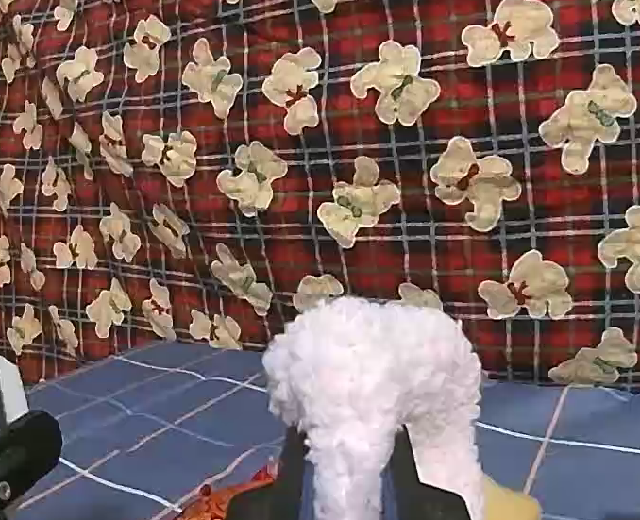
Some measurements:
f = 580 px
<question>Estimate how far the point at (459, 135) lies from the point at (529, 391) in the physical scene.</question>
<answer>Approx. 21.4 centimetres</answer>
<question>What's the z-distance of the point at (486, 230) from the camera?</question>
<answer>Approx. 44.6 centimetres</answer>
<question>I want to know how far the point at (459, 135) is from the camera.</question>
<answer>Approx. 43.4 centimetres</answer>
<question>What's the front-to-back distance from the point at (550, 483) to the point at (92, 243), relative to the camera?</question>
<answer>Approx. 40.0 centimetres</answer>
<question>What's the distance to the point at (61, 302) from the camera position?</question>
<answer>Approx. 74.6 centimetres</answer>
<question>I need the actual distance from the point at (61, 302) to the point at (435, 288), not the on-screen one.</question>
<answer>Approx. 52.9 centimetres</answer>
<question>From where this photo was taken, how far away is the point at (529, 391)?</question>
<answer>Approx. 44.5 centimetres</answer>
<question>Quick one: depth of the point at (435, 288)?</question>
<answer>Approx. 47.6 centimetres</answer>
